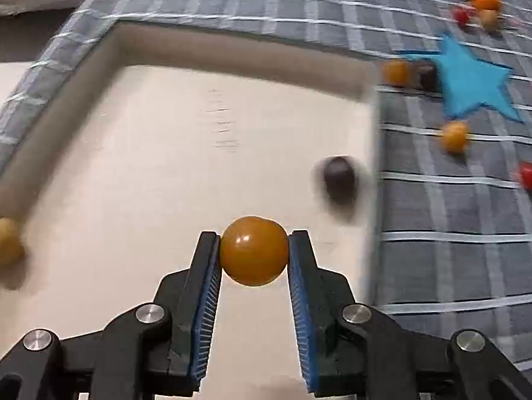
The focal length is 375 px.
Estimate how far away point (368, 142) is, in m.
0.233
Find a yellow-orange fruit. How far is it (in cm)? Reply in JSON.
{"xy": [254, 251], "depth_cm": 10.9}
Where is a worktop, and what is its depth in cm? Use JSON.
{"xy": [462, 277], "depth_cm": 18.3}
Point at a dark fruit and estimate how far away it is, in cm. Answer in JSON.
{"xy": [339, 179], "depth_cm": 20.1}
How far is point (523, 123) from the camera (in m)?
0.261
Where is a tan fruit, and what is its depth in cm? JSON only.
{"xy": [1, 241], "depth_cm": 16.9}
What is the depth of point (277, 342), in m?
0.163
